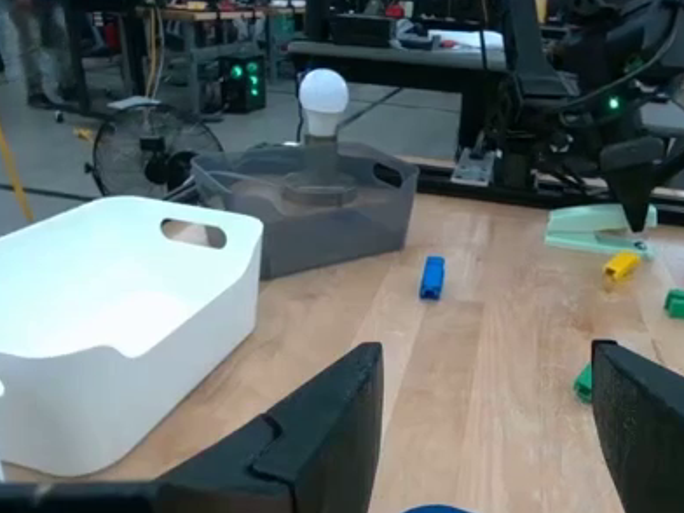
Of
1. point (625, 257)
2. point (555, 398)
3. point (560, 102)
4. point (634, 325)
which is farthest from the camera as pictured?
point (560, 102)

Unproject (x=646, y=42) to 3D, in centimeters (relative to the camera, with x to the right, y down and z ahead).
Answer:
(27.3, -19.4, 47.2)

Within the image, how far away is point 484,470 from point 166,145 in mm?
2495

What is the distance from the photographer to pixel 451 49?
3.411ft

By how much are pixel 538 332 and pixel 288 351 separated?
196mm

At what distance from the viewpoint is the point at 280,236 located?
503 millimetres

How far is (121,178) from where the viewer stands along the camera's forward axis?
8.669 feet

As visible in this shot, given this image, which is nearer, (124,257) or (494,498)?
(494,498)

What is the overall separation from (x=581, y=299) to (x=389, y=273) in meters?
0.179

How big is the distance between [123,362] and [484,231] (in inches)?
17.22

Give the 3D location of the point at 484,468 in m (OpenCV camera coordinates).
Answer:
(0.081, 0.120, 0.310)

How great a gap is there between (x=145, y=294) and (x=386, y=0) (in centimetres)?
89.7

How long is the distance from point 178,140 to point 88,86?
2378 millimetres

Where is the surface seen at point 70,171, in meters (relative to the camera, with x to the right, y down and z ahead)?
(-1.521, -0.482, 3.495)

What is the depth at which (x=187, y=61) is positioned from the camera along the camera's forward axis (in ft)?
13.931

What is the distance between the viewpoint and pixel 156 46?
4061 mm

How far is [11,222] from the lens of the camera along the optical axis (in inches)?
111.67

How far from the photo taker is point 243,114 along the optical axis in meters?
4.819

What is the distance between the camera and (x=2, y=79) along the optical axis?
215.86 inches

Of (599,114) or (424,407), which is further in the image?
(599,114)

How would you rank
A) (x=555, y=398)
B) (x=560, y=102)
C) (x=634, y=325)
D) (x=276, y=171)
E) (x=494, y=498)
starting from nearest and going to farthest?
(x=494, y=498) < (x=555, y=398) < (x=634, y=325) < (x=560, y=102) < (x=276, y=171)

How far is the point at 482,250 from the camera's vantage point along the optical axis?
58.3cm
